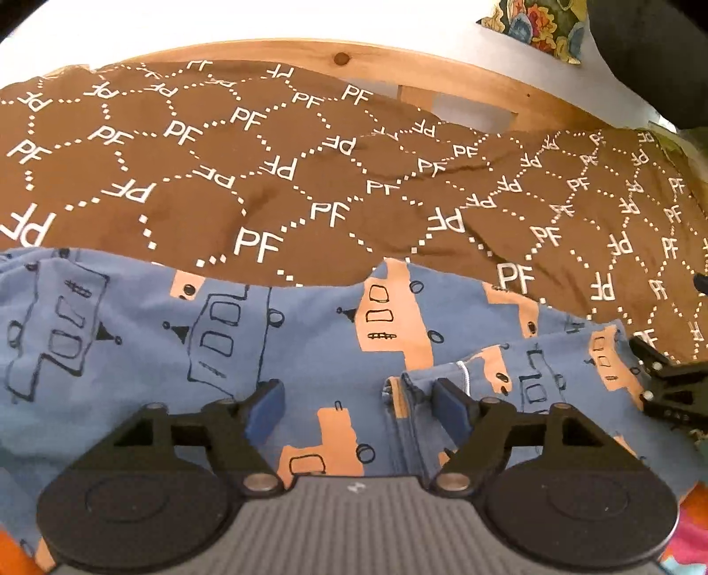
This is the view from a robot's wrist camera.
If I'm looking through this camera, how far away is the surface at 288,223? Use a full sentence.
The camera's distance to the surface at 288,223 comes out to 23.9 cm.
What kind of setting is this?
a bed with a wooden headboard
what depth is the brown bedspread near 221,177 at
Use a full sentence.
The depth of the brown bedspread near 221,177 is 22.7 cm.
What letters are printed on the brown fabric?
PF
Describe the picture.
A black gripper is over a blue and orange patterned fabric, with a brown and white printed fabric and a curved wooden frame behind it.
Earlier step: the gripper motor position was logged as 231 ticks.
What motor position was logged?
231 ticks
What distance separates the surface at 237,274 from the camera? Use a full sentence.
The surface at 237,274 lies at roughly 19.7 cm from the camera.
